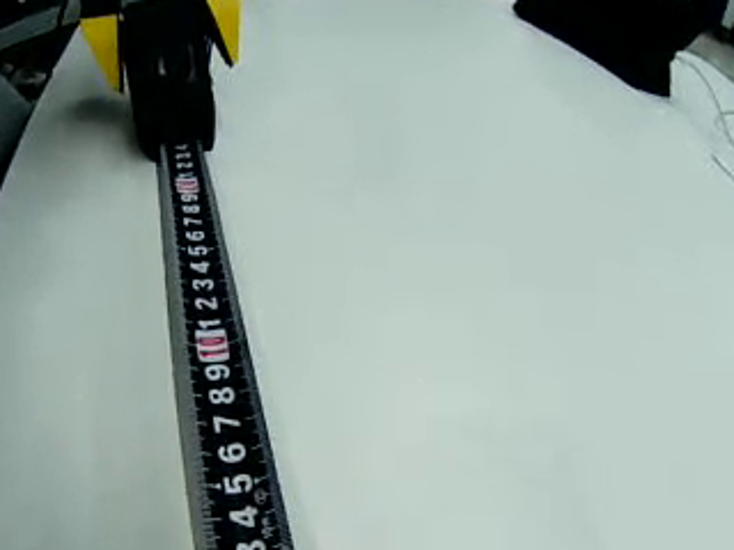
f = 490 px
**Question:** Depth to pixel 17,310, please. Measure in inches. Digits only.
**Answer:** 6.7

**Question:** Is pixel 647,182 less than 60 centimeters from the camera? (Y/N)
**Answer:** Y

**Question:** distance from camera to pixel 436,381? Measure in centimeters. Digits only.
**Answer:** 16.9

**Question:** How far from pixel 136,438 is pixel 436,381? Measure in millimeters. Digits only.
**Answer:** 105

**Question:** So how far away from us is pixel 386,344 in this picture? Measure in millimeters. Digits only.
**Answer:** 177

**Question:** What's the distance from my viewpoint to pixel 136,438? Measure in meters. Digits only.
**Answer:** 0.139

